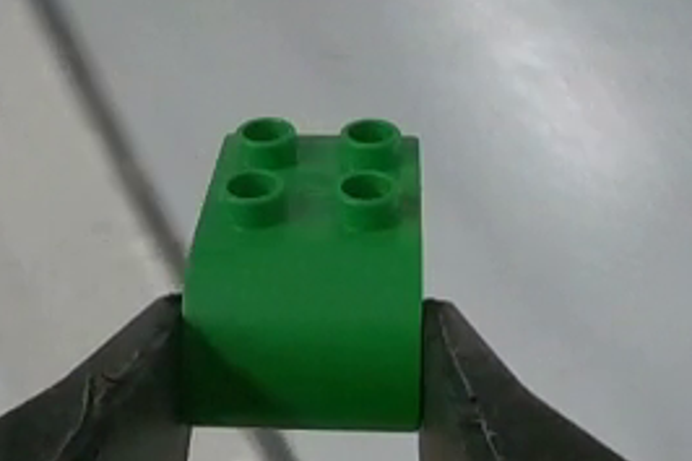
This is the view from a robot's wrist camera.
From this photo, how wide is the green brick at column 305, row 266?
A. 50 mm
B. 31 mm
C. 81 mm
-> B
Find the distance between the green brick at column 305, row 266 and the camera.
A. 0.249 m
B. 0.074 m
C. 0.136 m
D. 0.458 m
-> C
